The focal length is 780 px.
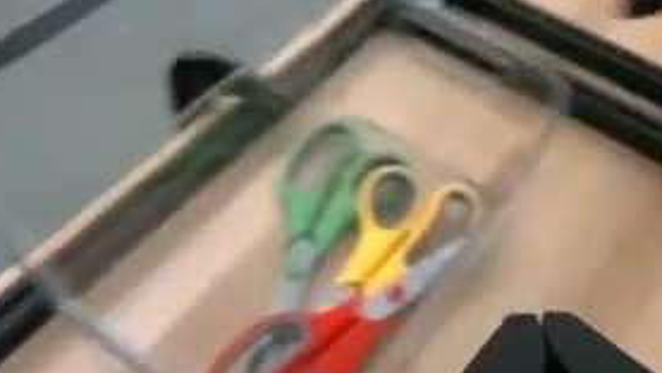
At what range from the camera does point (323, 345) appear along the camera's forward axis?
41.7 cm

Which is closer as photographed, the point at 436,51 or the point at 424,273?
the point at 424,273

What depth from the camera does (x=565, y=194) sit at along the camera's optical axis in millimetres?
498

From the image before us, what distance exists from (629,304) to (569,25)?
236mm

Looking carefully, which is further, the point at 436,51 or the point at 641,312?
the point at 436,51

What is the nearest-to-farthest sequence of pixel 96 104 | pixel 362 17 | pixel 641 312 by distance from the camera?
pixel 641 312 < pixel 362 17 < pixel 96 104

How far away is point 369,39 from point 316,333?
252mm

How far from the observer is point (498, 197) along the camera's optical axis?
498mm

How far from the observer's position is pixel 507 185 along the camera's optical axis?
0.503 meters

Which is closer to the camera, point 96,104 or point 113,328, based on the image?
point 113,328

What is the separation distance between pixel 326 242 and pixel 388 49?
18.1 cm

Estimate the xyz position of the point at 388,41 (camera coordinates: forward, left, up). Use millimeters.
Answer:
(590, -45, 109)

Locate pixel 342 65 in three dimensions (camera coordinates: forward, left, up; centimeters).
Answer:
(56.3, -1.1, 8.6)

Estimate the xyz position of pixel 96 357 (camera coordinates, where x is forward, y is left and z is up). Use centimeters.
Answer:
(43.2, 12.0, -9.0)

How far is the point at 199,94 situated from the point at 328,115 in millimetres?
84

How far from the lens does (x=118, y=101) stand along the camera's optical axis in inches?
69.33

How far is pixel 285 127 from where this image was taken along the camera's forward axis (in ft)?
1.716

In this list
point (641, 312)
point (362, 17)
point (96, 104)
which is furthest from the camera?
point (96, 104)

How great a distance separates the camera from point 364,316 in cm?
42.9

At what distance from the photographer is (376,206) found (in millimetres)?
490

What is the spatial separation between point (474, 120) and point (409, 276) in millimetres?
141

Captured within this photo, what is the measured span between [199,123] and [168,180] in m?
0.042

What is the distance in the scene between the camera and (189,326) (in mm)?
441
